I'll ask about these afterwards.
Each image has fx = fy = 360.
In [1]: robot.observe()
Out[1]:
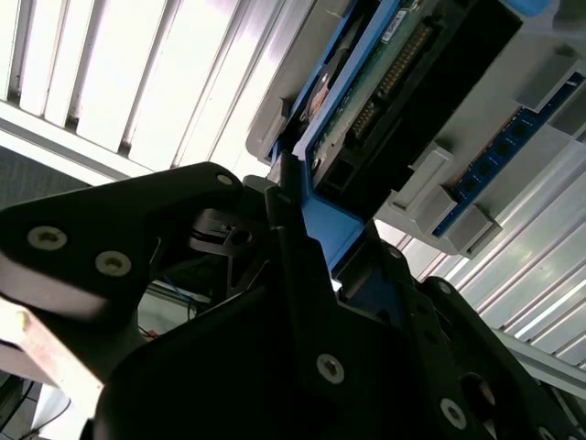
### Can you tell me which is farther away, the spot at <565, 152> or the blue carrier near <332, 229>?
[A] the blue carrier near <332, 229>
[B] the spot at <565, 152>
B

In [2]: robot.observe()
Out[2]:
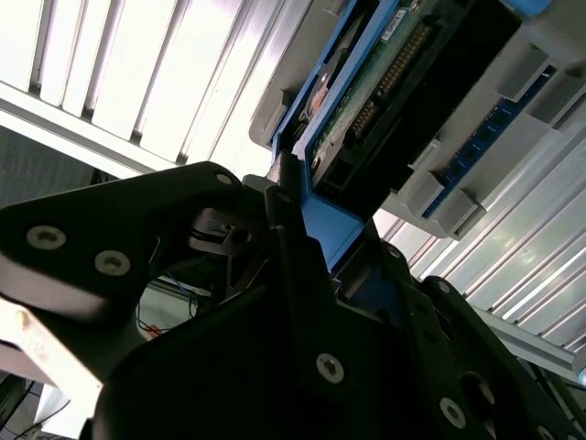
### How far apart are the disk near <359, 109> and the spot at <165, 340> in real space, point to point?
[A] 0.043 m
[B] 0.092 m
B

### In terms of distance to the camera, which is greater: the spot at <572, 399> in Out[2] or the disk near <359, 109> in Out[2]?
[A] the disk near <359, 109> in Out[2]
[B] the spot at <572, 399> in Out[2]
B

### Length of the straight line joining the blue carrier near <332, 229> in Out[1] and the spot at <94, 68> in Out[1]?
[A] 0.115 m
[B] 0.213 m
B

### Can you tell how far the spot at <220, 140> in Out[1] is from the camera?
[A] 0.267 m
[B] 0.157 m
A

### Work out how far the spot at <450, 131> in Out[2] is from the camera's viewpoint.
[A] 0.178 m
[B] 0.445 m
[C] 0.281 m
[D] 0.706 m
C

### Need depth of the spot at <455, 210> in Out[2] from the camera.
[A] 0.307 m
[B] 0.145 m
A

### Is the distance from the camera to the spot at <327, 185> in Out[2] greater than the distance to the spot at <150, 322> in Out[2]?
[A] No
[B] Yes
A

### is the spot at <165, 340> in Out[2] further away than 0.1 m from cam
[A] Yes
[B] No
B

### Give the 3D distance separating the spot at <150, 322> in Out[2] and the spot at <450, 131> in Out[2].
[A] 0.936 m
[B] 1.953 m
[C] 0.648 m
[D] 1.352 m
D

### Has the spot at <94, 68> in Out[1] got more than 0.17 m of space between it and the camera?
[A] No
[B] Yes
B

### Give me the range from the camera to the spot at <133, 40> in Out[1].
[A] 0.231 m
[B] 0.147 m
A

